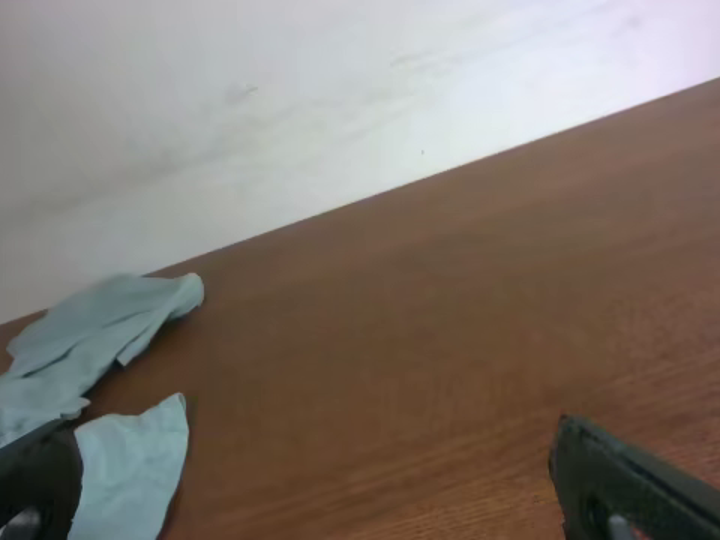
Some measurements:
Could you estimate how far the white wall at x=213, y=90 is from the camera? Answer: ~53.8 cm.
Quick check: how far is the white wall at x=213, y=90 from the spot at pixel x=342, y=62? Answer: ~14.9 cm.
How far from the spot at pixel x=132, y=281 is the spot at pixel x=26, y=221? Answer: ~15.4 cm.
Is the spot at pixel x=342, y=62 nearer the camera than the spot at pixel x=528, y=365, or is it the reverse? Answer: The spot at pixel x=528, y=365.
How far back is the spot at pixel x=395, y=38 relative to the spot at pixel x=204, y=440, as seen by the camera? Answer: ~20.0 cm.
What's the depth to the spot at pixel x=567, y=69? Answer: ~59.0 cm.
